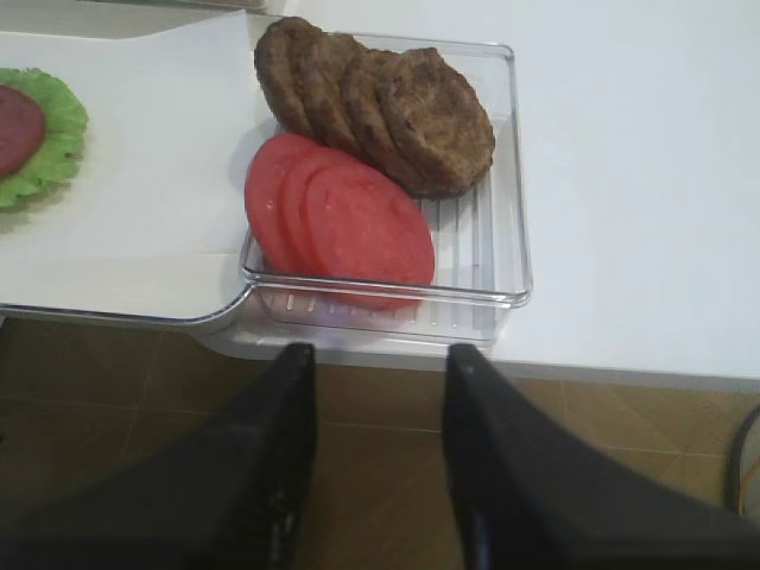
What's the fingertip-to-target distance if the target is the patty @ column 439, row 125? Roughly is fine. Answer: Close to 24 cm.
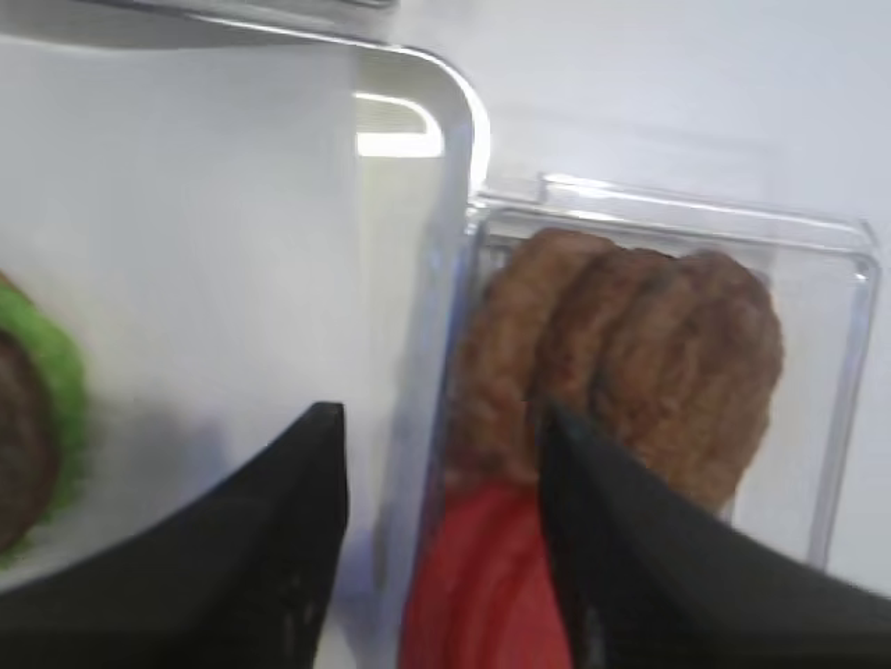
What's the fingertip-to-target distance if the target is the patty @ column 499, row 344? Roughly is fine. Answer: Close to 9 cm.
